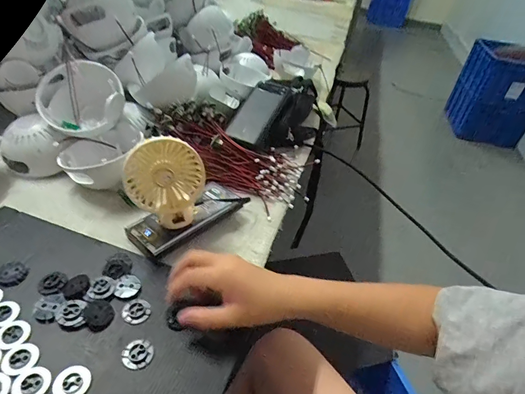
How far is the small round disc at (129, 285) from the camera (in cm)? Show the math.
Edge pixels: (115, 287), (141, 287)
Real span ~ 2.9 cm
Span in the image = 141 - 115 = 26 px
Focal length ~ 350 px
Distance = focal length * real span / span in the image = 350 * 2.9 / 26 = 39.0 cm
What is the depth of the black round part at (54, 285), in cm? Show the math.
Edge pixels: (38, 283), (66, 283)
Real span ~ 3.1 cm
Span in the image = 66 - 38 = 28 px
Distance = focal length * real span / span in the image = 350 * 3.1 / 28 = 38.8 cm
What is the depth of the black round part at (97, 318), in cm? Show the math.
Edge pixels: (99, 299), (99, 332)
Real span ~ 3.3 cm
Span in the image = 332 - 299 = 33 px
Distance = focal length * real span / span in the image = 350 * 3.3 / 33 = 35.0 cm
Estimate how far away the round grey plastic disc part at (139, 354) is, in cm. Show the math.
Edge pixels: (121, 354), (154, 354)
Real span ~ 3.1 cm
Span in the image = 154 - 121 = 33 px
Distance = focal length * real span / span in the image = 350 * 3.1 / 33 = 32.9 cm
